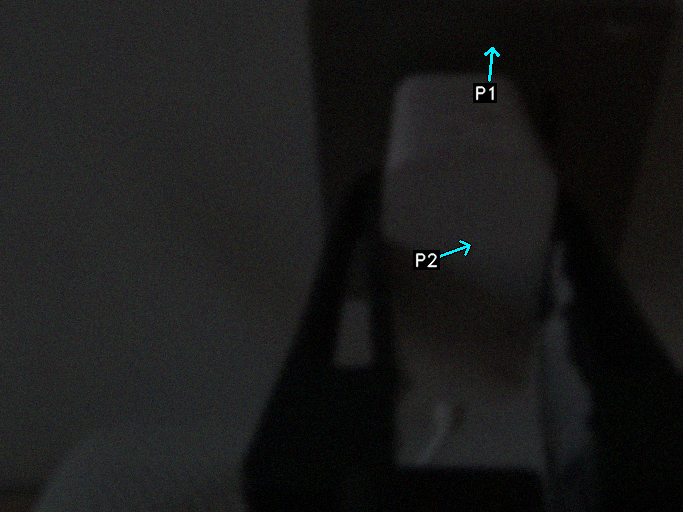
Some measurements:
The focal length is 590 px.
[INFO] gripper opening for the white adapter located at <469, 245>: 2.7 centimeters
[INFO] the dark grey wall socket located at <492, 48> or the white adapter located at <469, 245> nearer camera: the white adapter
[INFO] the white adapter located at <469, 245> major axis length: 6.4 centimeters
